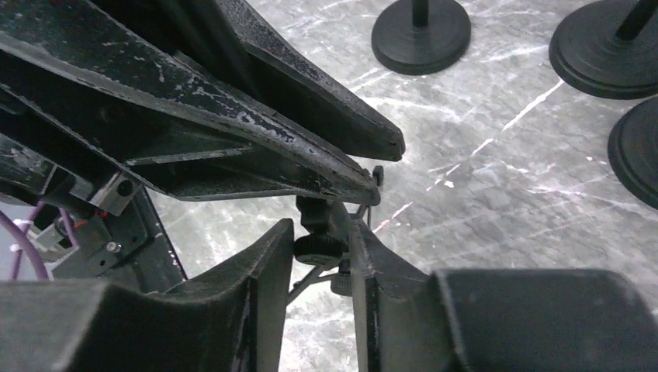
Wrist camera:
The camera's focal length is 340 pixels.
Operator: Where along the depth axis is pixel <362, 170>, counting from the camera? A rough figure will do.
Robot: 10 centimeters.
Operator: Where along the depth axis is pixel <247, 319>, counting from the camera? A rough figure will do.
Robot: 7 centimeters.
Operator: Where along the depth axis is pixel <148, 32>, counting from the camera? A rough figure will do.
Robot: 8 centimeters.
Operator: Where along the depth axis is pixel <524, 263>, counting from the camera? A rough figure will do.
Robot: 27 centimeters.
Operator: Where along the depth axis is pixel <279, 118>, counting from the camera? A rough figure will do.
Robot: 9 centimeters.
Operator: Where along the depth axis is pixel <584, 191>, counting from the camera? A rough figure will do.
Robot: 28 centimeters.
